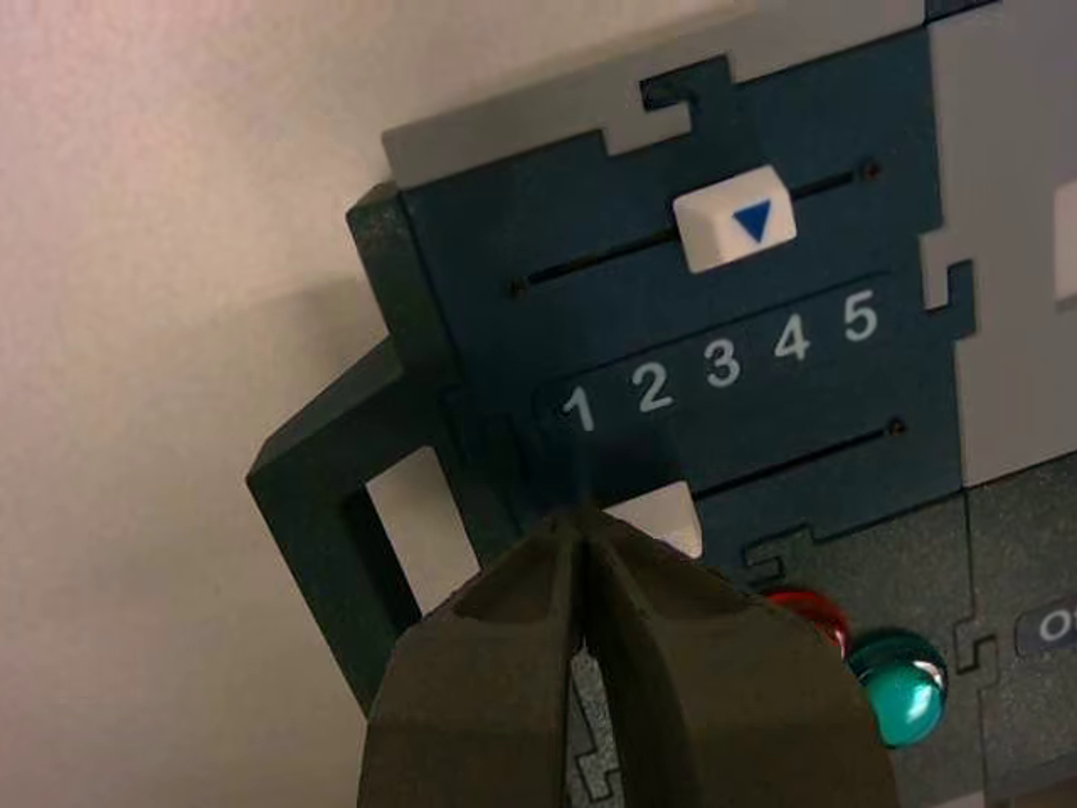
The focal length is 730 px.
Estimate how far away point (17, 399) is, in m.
0.215
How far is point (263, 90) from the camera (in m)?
0.196
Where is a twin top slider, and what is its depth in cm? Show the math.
Pixel: (732, 221)
Edges: (681, 238), (790, 198)
Apparent size = √((790 − 681)² + (238 − 198)²) = 116 px
Physical size ≈ 1.9 cm
Distance from the camera = focal length × physical size / apparent size = 730 × 1.9 / 116 = 12.0 cm
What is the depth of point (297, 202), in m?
0.207
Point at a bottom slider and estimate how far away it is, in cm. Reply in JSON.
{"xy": [665, 510], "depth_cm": 14.6}
